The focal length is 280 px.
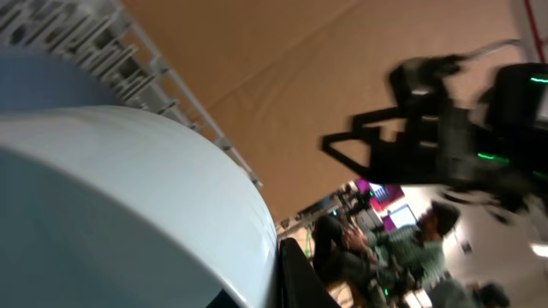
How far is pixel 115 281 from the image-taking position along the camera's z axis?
0.125m

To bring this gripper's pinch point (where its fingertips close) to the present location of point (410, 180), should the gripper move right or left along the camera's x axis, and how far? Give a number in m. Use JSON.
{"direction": "right", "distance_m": 0.125}

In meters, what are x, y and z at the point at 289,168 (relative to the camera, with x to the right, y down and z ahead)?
(0.039, 0.039, 0.792)

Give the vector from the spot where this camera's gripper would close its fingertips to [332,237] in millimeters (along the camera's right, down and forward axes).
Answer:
(407, 563, 1904)

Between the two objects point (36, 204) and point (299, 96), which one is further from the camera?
point (299, 96)

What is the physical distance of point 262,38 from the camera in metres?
0.654

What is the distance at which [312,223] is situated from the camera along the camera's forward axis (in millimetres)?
2193

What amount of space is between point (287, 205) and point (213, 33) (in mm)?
513

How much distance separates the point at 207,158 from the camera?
0.089 meters

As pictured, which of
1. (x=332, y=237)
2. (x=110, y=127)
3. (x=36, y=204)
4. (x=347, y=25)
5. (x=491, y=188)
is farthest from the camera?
(x=332, y=237)

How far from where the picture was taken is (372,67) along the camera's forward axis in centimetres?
67.9

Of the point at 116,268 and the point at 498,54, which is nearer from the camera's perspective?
the point at 116,268

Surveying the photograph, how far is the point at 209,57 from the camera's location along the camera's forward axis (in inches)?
26.41

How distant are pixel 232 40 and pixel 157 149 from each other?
642 mm

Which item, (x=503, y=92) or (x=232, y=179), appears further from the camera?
(x=503, y=92)

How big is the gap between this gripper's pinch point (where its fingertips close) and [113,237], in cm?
7.6

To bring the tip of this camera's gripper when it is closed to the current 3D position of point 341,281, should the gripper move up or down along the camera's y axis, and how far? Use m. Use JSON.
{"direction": "down", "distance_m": 0.758}

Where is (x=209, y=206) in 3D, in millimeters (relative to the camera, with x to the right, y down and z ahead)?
(-17, 14, 72)

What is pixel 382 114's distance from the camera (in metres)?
0.224

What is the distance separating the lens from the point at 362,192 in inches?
90.42

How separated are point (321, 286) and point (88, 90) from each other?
31.0 cm

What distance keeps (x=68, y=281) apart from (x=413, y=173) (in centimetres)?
22.4

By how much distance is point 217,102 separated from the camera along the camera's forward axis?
71.4 cm

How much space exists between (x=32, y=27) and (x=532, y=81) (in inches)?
22.71

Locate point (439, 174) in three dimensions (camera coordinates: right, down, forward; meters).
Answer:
(0.124, 0.015, 0.210)

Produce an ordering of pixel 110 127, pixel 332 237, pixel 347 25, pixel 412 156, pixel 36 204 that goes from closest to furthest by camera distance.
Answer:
1. pixel 110 127
2. pixel 36 204
3. pixel 412 156
4. pixel 347 25
5. pixel 332 237

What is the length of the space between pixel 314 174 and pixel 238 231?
740 millimetres
